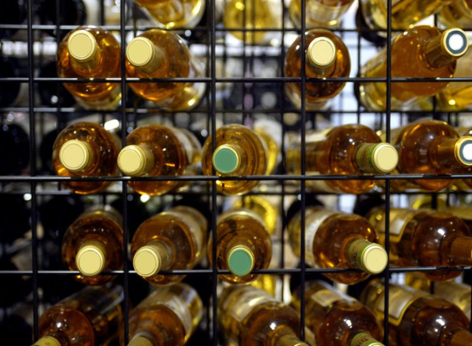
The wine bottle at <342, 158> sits 74.1 centimeters from the camera.
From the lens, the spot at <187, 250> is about 74.9 centimeters away.
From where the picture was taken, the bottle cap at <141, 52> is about 62.9 centimeters away.
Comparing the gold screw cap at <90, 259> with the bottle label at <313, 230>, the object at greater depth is the bottle label.
